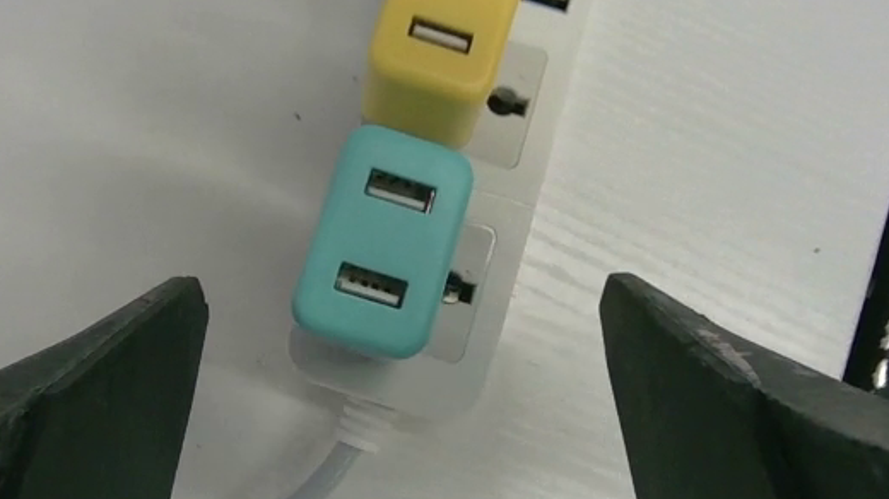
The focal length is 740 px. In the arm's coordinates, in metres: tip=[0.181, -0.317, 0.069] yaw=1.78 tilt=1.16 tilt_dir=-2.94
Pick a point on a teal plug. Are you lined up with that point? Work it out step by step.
Teal plug: pixel (378, 257)
Going straight down, the gripper lands at: (404, 291)
Error right in the picture ≈ -0.004 m
Error up in the picture ≈ 0.003 m
Picture right, in the arm's axes = (cos(yaw), sin(yaw)) = (cos(1.78), sin(1.78)) = (-0.208, 0.978)
Picture up, in the arm's axes = (-sin(yaw), cos(yaw)) = (-0.978, -0.208)
Move = error right × picture right + error up × picture up = -0.004 × (-0.208, 0.978) + 0.003 × (-0.978, -0.208) = (-0.002, -0.005) m
New position = tip + move = (0.181, -0.317) + (-0.002, -0.005) = (0.179, -0.322) m
Distance to move = √((-0.002)² + (-0.005)²) = 0.005 m
Lined up (within 0.02 m)? 0.005 < 0.02, so yes
